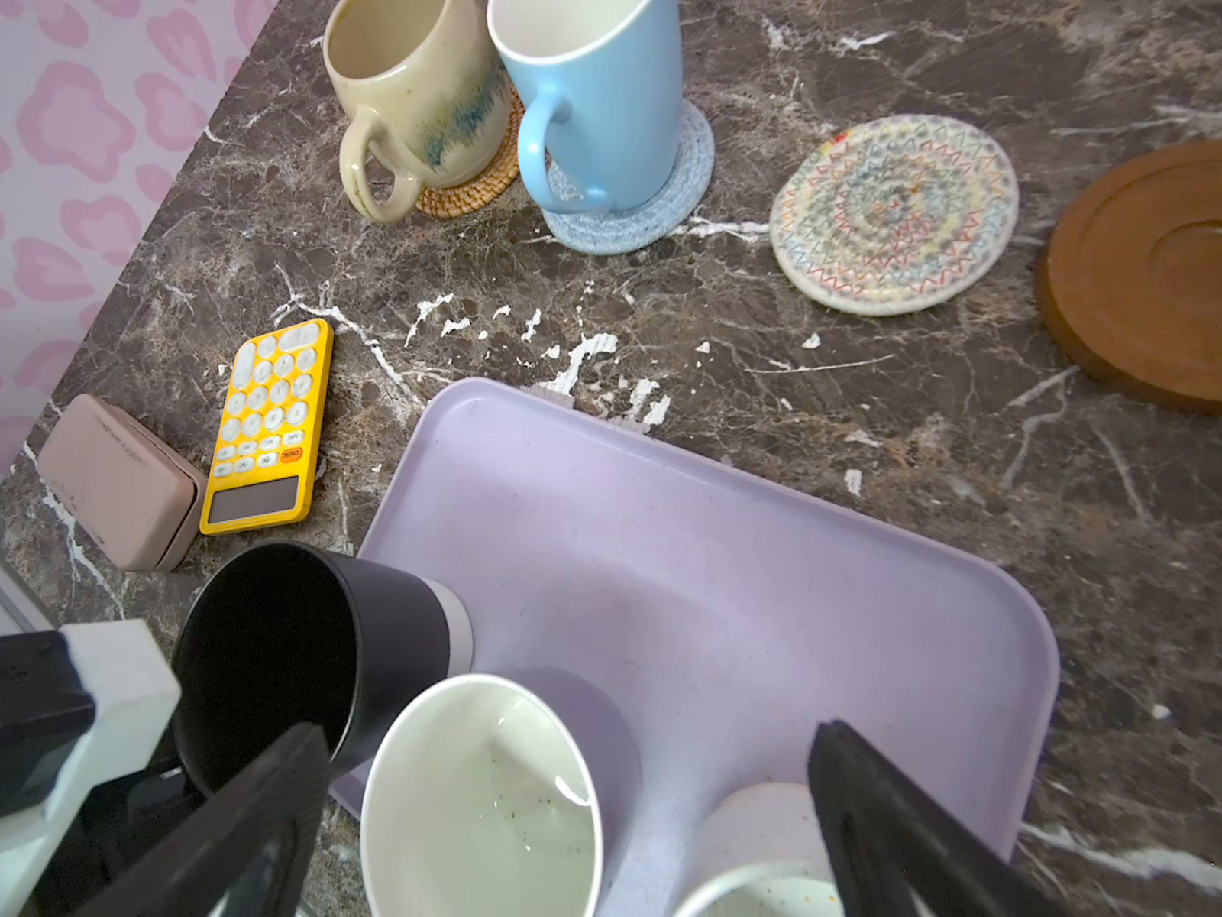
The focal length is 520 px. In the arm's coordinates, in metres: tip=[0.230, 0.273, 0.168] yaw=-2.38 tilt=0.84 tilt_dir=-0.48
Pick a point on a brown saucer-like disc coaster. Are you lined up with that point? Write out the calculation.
Brown saucer-like disc coaster: pixel (444, 202)
Spot straight below the gripper: (676, 682)
Gap right in the picture ≈ -0.137 m
Gap up in the picture ≈ 0.291 m
Picture right, in the arm's axes = (cos(yaw), sin(yaw)) = (cos(-2.38), sin(-2.38)) = (-0.724, -0.690)
Picture up, in the arm's axes = (-sin(yaw), cos(yaw)) = (0.690, -0.724)
Move = gap right · picture right + gap up · picture up = -0.137 · (-0.724, -0.690) + 0.291 · (0.690, -0.724) = (0.300, -0.116) m
New position = tip + move = (0.230, 0.273) + (0.300, -0.116) = (0.530, 0.157) m
Length of the move = √(0.300² + (-0.116)²) = 0.322 m
Lined up (within 0.02 m)? 0.322 ≥ 0.02, so no
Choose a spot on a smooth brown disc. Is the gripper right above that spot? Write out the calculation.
Smooth brown disc: pixel (1172, 259)
Spot straight below the gripper: (676, 682)
Gap right in the picture ≈ 0.215 m
Gap up in the picture ≈ 0.154 m
Picture right, in the arm's axes = (cos(yaw), sin(yaw)) = (cos(-2.38), sin(-2.38)) = (-0.724, -0.690)
Picture up, in the arm's axes = (-sin(yaw), cos(yaw)) = (0.690, -0.724)
Move = gap right · picture right + gap up · picture up = 0.215 · (-0.724, -0.690) + 0.154 · (0.690, -0.724) = (-0.049, -0.260) m
New position = tip + move = (0.230, 0.273) + (-0.049, -0.260) = (0.181, 0.013) m
Length of the move = √((-0.049)² + (-0.260)²) = 0.265 m
Lined up (within 0.02 m)? 0.265 ≥ 0.02, so no
